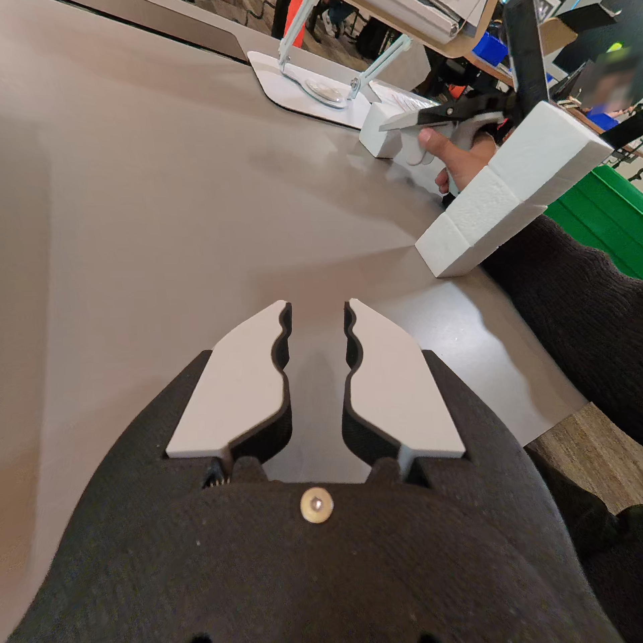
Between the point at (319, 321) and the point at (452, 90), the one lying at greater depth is the point at (452, 90).
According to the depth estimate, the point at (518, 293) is 31.4 cm from the camera.
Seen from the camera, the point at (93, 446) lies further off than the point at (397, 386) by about 4.1 cm.
